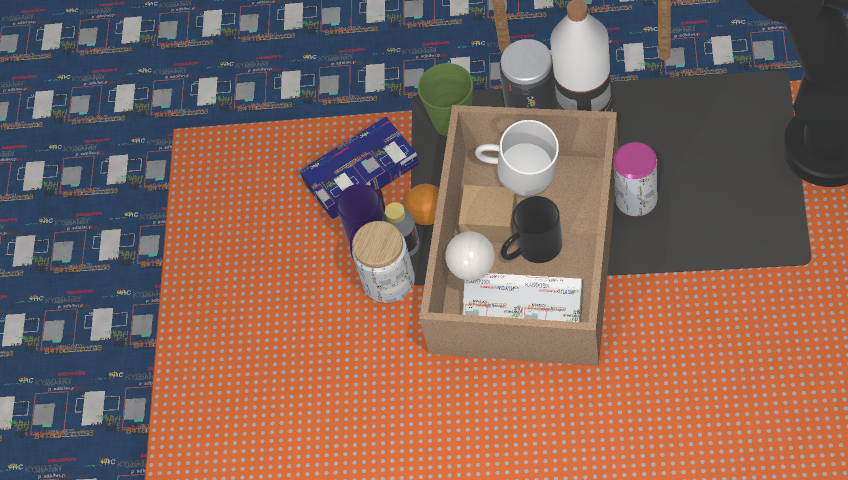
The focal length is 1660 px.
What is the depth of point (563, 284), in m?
2.50
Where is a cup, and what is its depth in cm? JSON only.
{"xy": [444, 92], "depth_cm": 274.8}
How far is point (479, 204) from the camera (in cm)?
260.9
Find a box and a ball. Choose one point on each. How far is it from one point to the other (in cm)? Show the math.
Box: pixel (488, 212), depth ≈ 260.0 cm
Ball: pixel (469, 255), depth ≈ 246.9 cm
Gap in the image plane ≈ 7.4 cm
Depth gap = 260.0 - 246.9 = 13.1 cm
Total distance = √(gap in the image plane² + depth gap²) = √(7.4² + 13.1²) = 15.0 cm
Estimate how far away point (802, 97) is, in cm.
244.7
